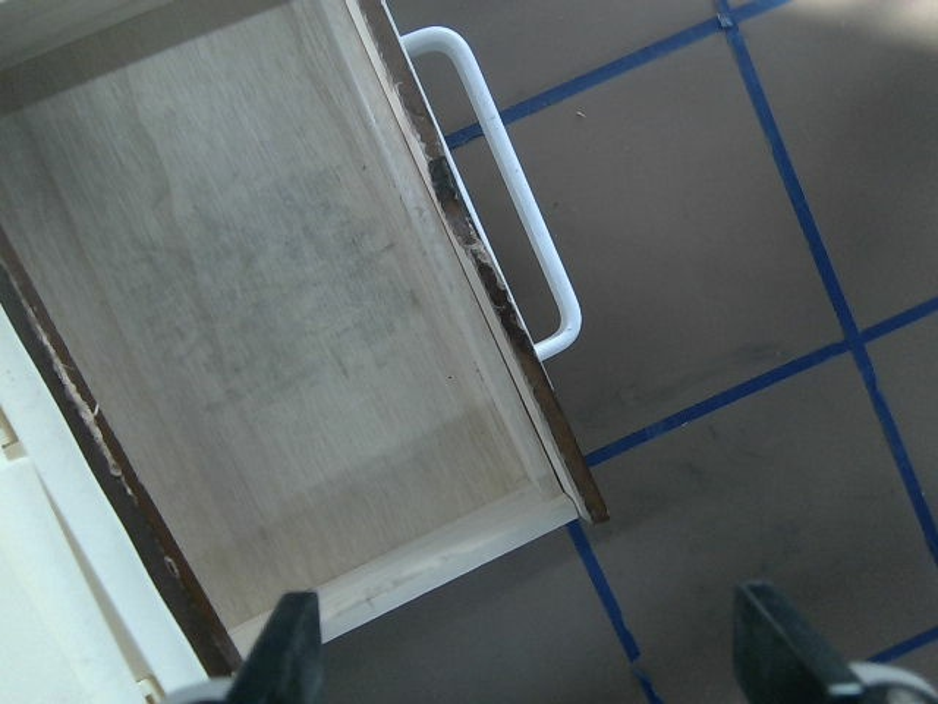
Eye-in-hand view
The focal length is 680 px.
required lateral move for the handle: left
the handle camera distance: 31 centimeters
